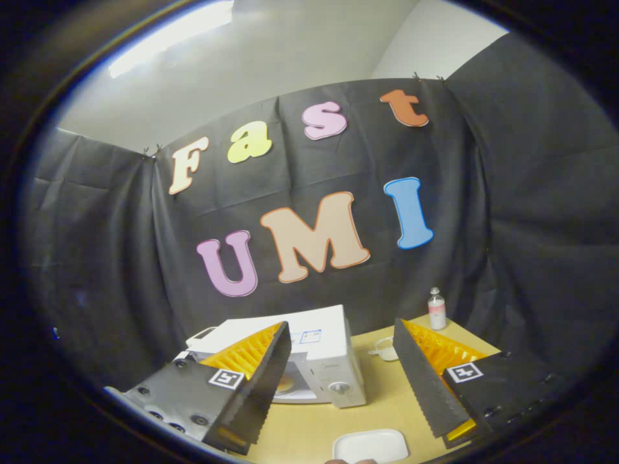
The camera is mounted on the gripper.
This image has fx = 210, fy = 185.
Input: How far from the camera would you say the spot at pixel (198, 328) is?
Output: 78.0 centimeters
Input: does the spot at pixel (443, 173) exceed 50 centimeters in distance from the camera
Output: yes
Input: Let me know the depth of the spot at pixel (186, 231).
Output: 81.4 centimeters
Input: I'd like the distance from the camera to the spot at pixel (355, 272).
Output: 78.1 centimeters
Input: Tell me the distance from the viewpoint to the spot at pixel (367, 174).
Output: 78.4 centimeters
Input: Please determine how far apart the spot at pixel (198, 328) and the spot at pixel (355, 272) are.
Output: 79.5 centimeters
